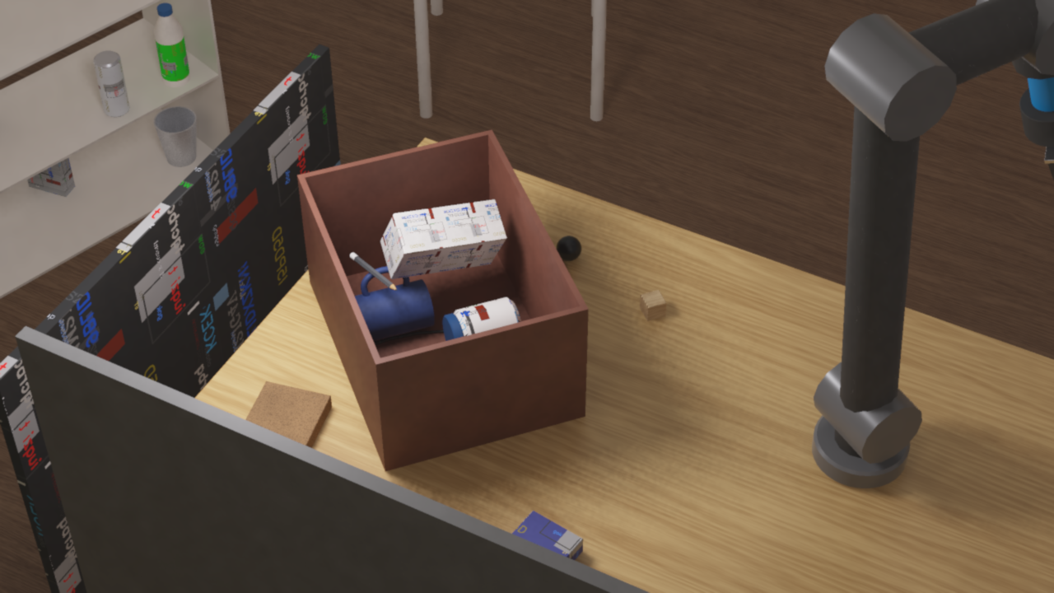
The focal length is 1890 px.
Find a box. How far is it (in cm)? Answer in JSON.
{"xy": [443, 239], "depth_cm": 272.4}
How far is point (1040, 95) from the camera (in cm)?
236.5
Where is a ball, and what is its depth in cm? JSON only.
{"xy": [569, 248], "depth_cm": 291.5}
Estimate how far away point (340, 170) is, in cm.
276.6
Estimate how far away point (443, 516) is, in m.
2.108
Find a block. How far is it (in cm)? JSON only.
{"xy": [653, 305], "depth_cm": 283.3}
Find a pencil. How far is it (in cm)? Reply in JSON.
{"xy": [372, 272], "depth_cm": 276.6}
